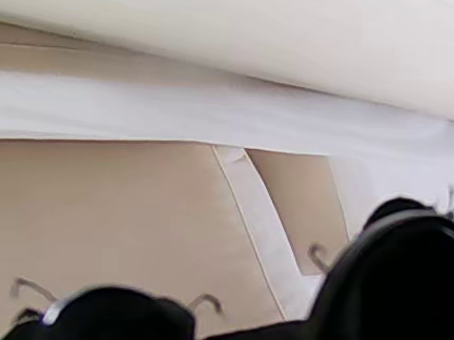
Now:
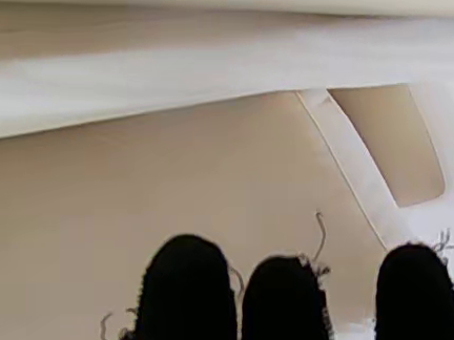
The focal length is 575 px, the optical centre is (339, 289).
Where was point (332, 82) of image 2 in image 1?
[250, 141]
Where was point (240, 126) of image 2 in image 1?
[146, 169]
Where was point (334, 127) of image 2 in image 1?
[246, 185]
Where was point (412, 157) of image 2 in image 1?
[322, 227]
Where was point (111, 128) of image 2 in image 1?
[3, 149]
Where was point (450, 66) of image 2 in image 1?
[370, 146]
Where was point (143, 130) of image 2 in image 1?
[38, 156]
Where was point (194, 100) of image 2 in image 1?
[101, 135]
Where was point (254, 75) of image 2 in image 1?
[170, 121]
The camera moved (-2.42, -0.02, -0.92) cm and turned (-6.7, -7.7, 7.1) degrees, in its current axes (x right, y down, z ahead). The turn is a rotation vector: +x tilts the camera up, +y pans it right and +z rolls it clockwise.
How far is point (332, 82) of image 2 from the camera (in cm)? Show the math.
In image 1: (250, 141)
Lens distortion: small
With the camera's turn undone = (250, 141) rotated by (6.7, 7.7, -7.1) degrees = (304, 77)
Shift in x = 304 − 332 = -28 px
Pixels from centre = 304 − 339 = -35 px
Depth = (focal length × move right − pixels from centre × move ahead) / shift = (575 × (-2.42) − (-35) × (-0.92)) / (-28) = (-1391.5 − 32.2) / (-28) = -1423.7 / (-28) = 50.8 cm
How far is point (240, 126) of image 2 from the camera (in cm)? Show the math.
In image 1: (146, 169)
Lens distortion: small
With the camera's turn undone = (146, 169) rotated by (6.7, 7.7, -7.1) degrees = (207, 123)
Shift in x = 207 − 240 = -33 px
Pixels from centre = 207 − 339 = -132 px
Depth = (focal length × move right − pixels from centre × move ahead) / shift = (575 × (-2.42) − (-132) × (-0.92)) / (-33) = (-1391.5 − 121.44) / (-33) = -1512.94 / (-33) = 45.8 cm
